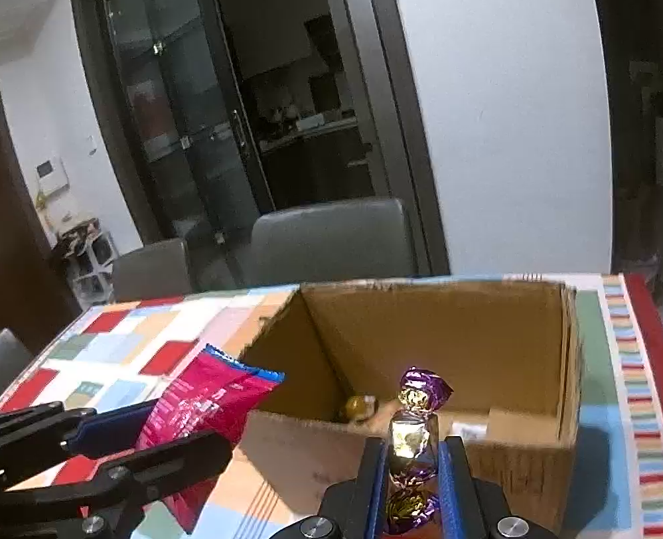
Looking at this photo, what's the depth of the surface at (406, 267)? Give it in centimeters.
69.4
Along the viewing direction, how far away is the surface at (592, 186)? Give it in centimeters.
109.5
Please tell me the depth of the surface at (338, 110) as seen from the camera. Give it in centimeters.
355.0
Give me the range from the camera to the surface at (284, 363). Give it in centimeters.
34.3
If I'm looking through this camera, how far away is the surface at (353, 290)? Give it in centimeters.
34.3
